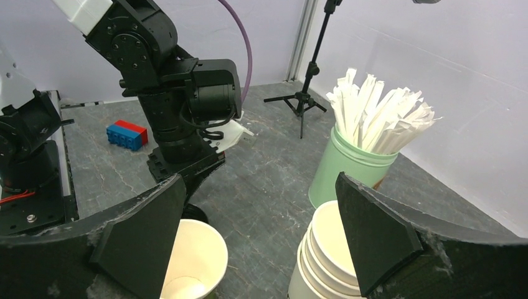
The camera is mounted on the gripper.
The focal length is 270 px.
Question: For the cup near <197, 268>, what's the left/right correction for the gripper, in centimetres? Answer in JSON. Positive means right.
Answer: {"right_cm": -8.1}

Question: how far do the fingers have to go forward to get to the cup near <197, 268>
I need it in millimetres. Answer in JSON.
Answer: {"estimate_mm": 16}

